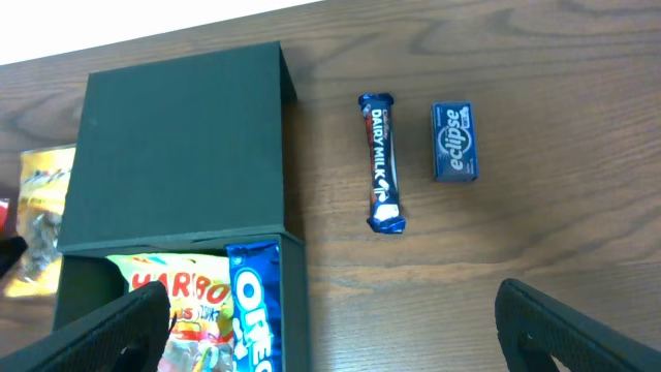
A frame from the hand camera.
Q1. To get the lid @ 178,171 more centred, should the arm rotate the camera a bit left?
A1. Yes.

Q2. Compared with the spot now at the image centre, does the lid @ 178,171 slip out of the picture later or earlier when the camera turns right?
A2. Earlier.

